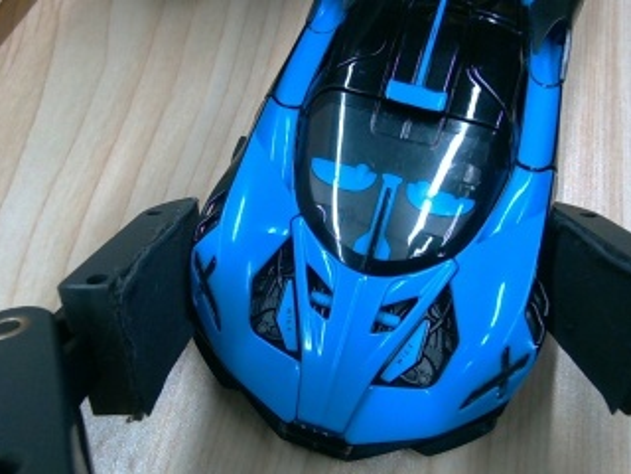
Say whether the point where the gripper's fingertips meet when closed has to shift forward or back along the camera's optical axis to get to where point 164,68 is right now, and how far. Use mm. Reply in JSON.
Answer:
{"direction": "forward", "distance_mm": 20}

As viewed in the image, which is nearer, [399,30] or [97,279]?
[97,279]

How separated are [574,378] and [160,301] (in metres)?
0.089

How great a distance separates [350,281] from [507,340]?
1.08 inches

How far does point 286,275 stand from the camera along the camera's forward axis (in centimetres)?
7.3

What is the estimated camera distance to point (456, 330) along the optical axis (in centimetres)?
6.9

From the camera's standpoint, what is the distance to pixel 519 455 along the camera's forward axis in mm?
88

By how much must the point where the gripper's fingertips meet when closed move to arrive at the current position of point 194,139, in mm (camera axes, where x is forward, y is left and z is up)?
(10, 49, 29)

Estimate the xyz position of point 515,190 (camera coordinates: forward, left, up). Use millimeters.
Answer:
(76, -36, 8)

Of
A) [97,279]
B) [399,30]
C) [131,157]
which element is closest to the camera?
[97,279]

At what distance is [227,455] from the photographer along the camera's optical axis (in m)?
0.091

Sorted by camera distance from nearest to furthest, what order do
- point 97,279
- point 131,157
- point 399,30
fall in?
point 97,279 < point 399,30 < point 131,157

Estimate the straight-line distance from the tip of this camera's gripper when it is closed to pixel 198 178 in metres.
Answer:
0.050

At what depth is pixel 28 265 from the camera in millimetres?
108

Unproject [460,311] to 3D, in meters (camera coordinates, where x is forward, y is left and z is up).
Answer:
(0.070, -0.024, -0.012)

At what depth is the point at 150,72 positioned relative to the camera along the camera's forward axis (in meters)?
0.130

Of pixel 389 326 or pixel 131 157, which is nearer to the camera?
pixel 389 326

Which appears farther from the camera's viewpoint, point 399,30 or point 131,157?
point 131,157

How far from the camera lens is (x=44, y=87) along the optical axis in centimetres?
12.9

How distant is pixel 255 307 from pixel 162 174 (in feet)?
0.198

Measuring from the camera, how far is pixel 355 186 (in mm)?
76

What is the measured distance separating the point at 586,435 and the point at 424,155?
71mm

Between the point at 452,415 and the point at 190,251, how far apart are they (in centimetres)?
5.4

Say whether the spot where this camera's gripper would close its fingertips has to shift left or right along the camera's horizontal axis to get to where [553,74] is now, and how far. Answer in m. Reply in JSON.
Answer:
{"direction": "right", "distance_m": 0.032}

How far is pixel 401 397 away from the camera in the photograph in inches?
2.67

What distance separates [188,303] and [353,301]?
32 millimetres

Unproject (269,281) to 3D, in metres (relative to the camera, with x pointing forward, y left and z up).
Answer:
(0.074, 0.008, -0.008)
